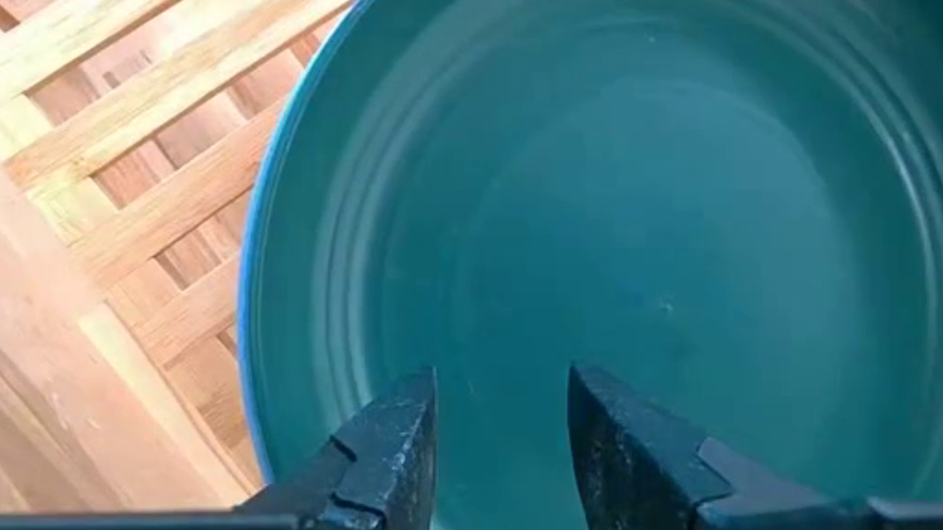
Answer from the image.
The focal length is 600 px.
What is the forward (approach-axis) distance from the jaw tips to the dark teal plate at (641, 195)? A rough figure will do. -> 5 cm
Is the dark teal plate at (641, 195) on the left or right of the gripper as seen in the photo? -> right
